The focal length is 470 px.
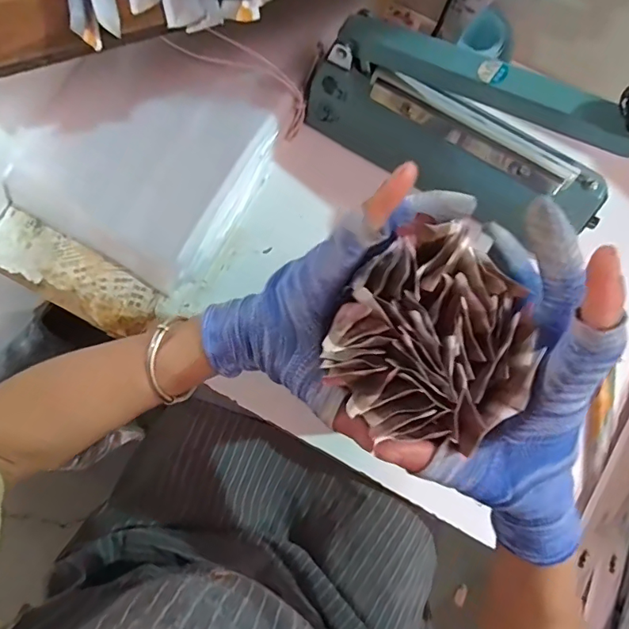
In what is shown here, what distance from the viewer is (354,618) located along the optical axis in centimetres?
44.4

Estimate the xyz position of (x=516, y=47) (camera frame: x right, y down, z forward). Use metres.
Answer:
(0.229, -0.302, 0.536)

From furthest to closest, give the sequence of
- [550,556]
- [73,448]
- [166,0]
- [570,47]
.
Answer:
[570,47], [166,0], [73,448], [550,556]

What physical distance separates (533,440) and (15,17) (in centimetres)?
47.0

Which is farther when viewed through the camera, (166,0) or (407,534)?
(407,534)

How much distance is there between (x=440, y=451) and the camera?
0.218m

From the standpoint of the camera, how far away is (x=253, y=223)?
524 mm

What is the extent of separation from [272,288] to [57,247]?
13.22 inches

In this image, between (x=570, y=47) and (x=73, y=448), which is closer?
(x=73, y=448)

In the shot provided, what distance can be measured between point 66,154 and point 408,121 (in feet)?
1.148

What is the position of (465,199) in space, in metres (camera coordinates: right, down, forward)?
(0.081, -0.062, 0.255)

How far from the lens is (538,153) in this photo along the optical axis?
0.448 meters

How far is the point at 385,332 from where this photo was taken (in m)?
0.222

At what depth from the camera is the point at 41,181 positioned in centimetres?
48.3

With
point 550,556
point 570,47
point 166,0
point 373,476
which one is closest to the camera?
point 550,556

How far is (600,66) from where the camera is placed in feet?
1.729

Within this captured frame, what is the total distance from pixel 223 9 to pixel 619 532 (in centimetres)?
58.2

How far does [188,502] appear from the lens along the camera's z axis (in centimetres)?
47.7

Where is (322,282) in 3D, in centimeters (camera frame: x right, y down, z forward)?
(0.4, -1.7, 24.9)

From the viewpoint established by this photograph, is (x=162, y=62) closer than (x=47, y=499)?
Yes

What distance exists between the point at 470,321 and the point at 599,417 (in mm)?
345

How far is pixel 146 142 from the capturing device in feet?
1.594

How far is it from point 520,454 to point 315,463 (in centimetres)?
31.0
